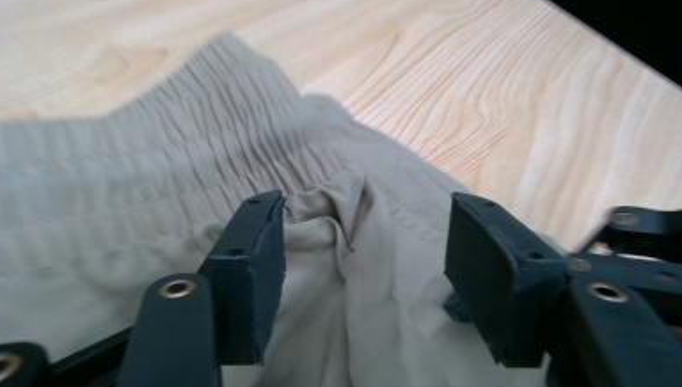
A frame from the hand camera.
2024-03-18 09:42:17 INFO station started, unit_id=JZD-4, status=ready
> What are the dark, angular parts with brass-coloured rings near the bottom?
Gripper jaws
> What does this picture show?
It shows a gripper's jaws around a fold of a grey garment lying on a wood-grain surface.
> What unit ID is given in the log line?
JZD-4
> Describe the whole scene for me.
A light grey garment with a gathered, elastic-looking waistband lies on a surface with a pale wood grain. The two dark jaws of a gripper reach in from the bottom, on either side of a bunched fold in the fabric. The top right corner of the view is black.
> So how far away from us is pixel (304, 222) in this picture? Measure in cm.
17.0
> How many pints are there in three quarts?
Six pints
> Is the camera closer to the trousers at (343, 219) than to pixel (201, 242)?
Nope
